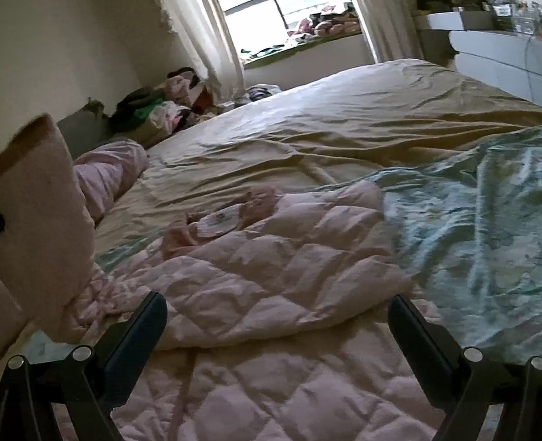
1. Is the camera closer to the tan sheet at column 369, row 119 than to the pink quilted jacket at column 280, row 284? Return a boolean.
False
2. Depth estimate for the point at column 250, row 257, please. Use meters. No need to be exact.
Approx. 0.33 meters
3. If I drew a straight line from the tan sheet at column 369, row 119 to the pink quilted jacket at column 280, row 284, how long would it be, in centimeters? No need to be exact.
Approx. 54 centimeters
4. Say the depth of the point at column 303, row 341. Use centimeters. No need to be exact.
Approx. 24 centimeters
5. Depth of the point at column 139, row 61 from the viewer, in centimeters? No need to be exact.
Approx. 234 centimeters
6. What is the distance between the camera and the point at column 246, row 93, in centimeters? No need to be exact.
Approx. 225 centimeters
